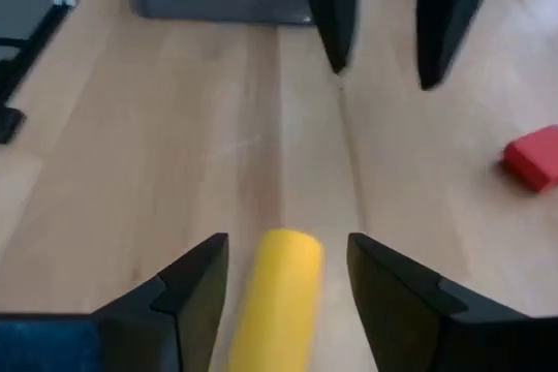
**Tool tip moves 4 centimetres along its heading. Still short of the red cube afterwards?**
yes

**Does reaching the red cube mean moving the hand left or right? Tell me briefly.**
Looks like right.

